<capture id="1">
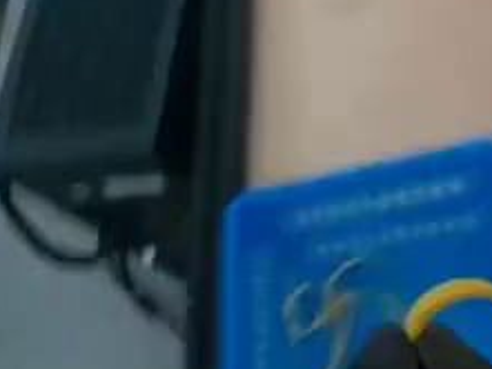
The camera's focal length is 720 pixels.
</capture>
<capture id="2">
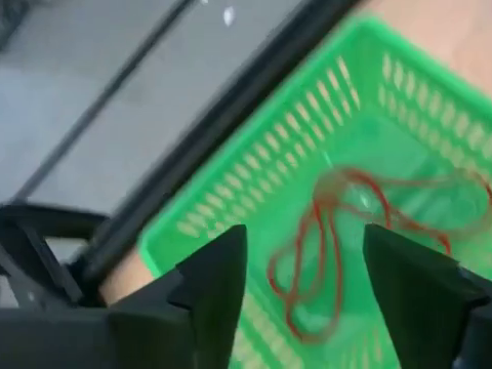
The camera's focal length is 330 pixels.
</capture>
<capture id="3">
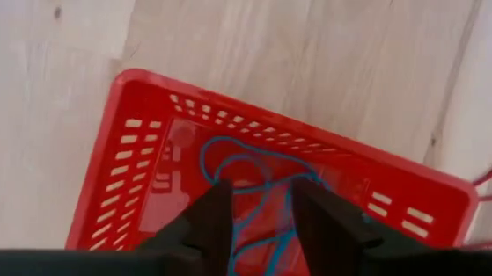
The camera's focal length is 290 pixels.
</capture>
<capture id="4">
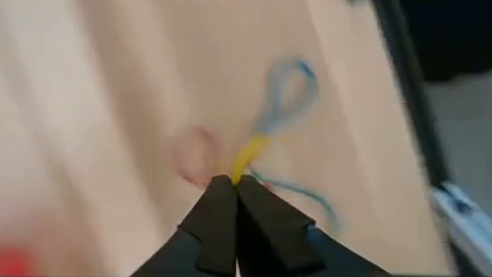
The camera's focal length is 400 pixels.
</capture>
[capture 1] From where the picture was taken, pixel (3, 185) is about 92.0 centimeters away.
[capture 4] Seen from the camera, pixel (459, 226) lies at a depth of 28.9 centimeters.
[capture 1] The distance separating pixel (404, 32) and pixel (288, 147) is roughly 8.2 centimeters.
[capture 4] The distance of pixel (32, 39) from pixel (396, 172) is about 25.1 centimeters.
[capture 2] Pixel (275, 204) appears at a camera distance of 19.1 centimeters.
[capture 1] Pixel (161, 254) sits 104.3 centimeters from the camera.
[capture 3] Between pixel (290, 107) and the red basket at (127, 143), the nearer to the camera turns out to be the red basket at (127, 143).
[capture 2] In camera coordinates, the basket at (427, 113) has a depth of 14.1 centimeters.
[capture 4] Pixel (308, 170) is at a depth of 27.2 centimeters.
